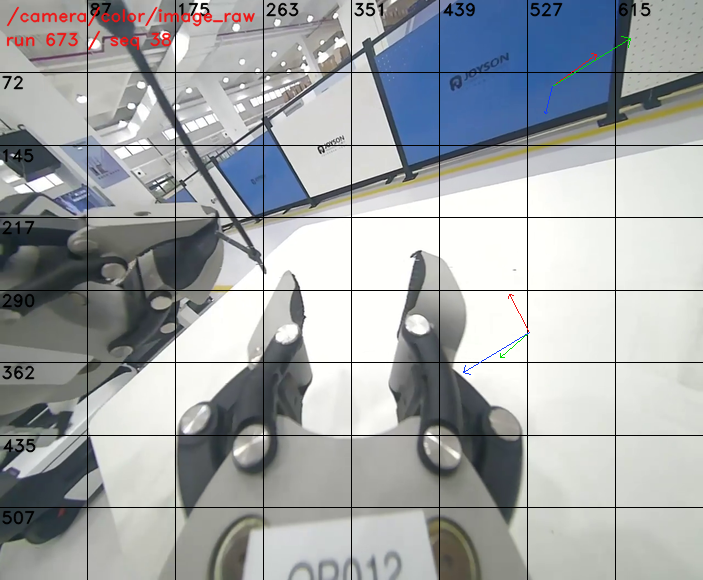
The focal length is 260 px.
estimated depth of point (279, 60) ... 580.3 cm.
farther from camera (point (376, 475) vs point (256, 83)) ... Point (256, 83).
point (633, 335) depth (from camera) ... 17.4 cm.
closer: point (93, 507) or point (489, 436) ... Point (489, 436).
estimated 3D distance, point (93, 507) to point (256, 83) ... 736.5 cm.
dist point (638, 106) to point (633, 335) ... 228.5 cm.
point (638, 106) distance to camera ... 149.3 cm.
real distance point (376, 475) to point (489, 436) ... 3.2 cm.
